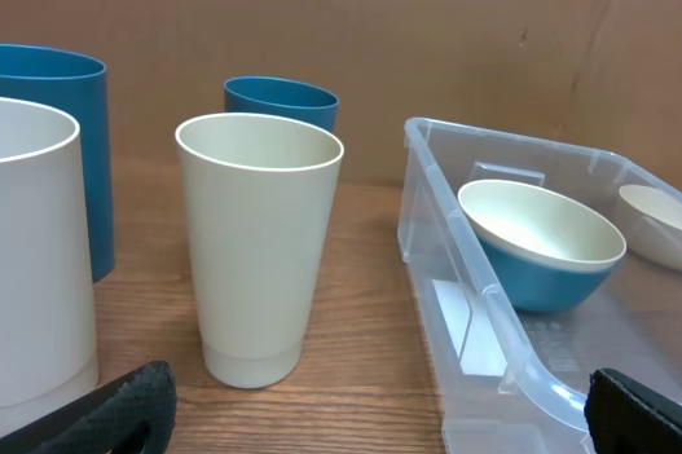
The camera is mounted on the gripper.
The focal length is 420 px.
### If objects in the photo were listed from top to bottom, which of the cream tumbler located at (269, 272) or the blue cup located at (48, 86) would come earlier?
the blue cup

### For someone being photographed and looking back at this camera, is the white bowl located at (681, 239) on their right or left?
left

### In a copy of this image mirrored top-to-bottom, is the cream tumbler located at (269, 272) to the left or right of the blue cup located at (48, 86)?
right

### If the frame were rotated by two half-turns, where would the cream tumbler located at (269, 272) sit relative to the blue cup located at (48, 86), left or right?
right

